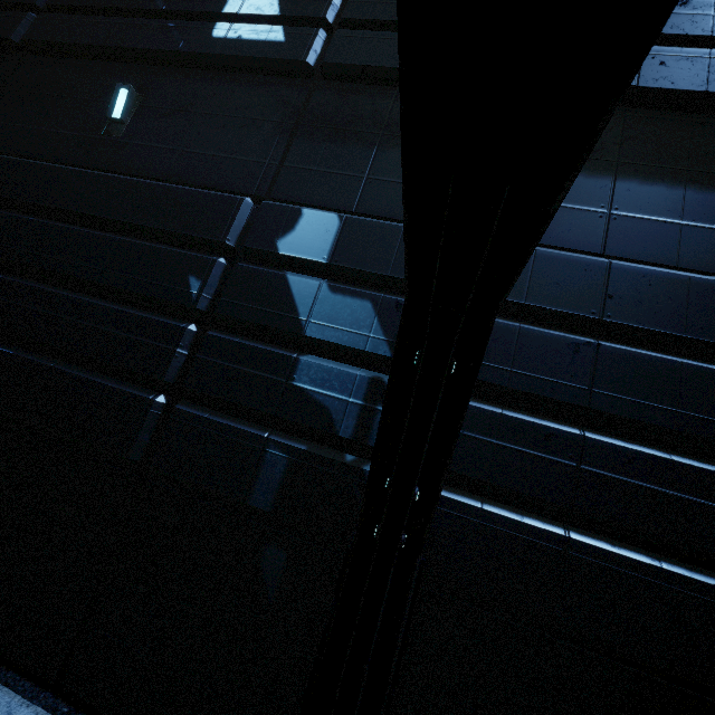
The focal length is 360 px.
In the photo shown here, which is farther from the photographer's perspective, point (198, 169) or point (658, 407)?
point (198, 169)

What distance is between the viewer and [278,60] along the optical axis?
5.47m

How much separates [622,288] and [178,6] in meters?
8.32

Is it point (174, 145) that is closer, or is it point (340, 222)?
point (340, 222)

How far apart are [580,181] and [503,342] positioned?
2.42 meters

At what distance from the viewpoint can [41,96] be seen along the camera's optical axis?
6.35m

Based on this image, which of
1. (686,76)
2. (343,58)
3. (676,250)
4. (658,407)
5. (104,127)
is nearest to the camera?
(658,407)

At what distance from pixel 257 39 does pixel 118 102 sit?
8.07 ft

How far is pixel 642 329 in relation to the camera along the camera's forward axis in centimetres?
359

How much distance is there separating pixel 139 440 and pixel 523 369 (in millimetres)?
4243

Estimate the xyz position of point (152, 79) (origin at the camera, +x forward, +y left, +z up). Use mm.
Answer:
(6055, 3472, 4702)

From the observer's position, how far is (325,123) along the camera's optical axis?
5.23 meters

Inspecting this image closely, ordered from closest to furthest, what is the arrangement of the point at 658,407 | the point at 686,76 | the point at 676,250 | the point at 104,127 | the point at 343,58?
the point at 658,407
the point at 676,250
the point at 686,76
the point at 343,58
the point at 104,127

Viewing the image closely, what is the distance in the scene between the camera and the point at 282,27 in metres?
5.64

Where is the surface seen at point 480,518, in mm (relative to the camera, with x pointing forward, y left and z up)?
(3309, -1142, -1494)

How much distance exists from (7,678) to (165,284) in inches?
174

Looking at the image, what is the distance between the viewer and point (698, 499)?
311cm

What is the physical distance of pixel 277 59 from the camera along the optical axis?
215 inches

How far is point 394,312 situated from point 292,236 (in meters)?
1.68

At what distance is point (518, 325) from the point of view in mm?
3768

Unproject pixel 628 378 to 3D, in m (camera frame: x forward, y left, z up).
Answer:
(3.47, -2.63, -0.20)

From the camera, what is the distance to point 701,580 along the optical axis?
2953 millimetres

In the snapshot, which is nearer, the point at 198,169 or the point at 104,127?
the point at 198,169
